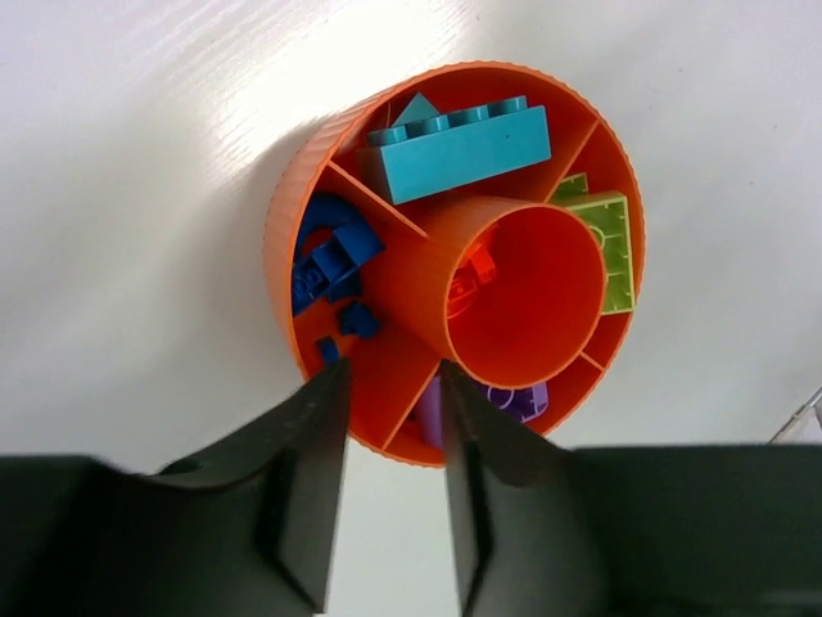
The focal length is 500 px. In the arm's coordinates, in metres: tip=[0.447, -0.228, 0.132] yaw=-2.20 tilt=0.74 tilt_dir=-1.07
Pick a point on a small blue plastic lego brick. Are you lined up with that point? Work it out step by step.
Small blue plastic lego brick: pixel (357, 320)
Going straight down, the gripper lands at: (330, 311)
Gap right in the image ~ 0.011 m
Gap up in the image ~ -0.005 m
Image right, in the arm's axes = (cos(yaw), sin(yaw)) = (cos(-2.20), sin(-2.20)) = (-0.589, -0.808)
Image up, in the arm's axes = (-sin(yaw), cos(yaw)) = (0.808, -0.589)
Move = gap right * image right + gap up * image up = 0.011 * (-0.589, -0.808) + (-0.005) * (0.808, -0.589) = (-0.011, -0.006) m
Goal = tip + move = (0.447, -0.228) + (-0.011, -0.006) = (0.436, -0.234) m
Distance to move = sqrt((-0.011)**2 + (-0.006)**2) = 0.013 m
Lined up (within 0.02 m)? 0.013 < 0.02, so yes
